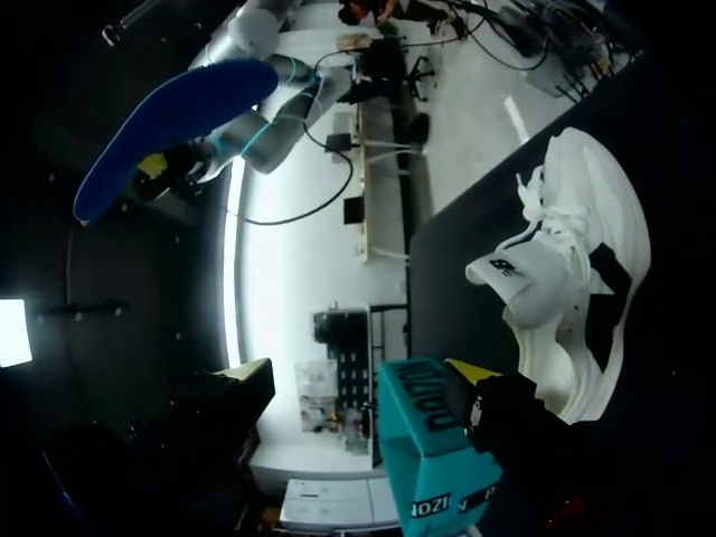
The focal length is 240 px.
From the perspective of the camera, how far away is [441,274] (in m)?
0.57

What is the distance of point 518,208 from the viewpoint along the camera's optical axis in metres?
0.27

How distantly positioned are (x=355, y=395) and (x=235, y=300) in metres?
2.07

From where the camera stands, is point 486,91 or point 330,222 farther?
point 330,222

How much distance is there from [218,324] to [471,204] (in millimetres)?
3035

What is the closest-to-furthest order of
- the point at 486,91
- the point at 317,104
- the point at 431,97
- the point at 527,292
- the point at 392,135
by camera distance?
the point at 527,292 → the point at 317,104 → the point at 486,91 → the point at 431,97 → the point at 392,135

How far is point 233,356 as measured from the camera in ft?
8.45

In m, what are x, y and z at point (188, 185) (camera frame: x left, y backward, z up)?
(0.236, -0.248, 0.124)

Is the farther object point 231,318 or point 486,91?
point 231,318

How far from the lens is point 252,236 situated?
3.03m

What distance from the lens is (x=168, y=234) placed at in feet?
7.52

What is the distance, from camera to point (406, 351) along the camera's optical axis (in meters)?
3.05

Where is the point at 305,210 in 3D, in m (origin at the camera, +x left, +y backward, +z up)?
(0.714, -3.071, 0.863)

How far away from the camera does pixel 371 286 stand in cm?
306.2

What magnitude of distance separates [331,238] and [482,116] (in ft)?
7.55

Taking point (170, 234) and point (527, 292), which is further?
point (170, 234)

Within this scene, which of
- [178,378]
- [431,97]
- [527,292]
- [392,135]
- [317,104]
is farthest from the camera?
[392,135]

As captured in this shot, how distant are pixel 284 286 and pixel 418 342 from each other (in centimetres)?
256.5

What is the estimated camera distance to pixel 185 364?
2.43 metres

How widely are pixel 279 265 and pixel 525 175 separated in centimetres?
307.0

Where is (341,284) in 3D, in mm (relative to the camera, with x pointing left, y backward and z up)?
(218, -3045, -131)

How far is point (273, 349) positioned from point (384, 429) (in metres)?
2.75

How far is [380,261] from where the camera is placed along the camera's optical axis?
10.118ft
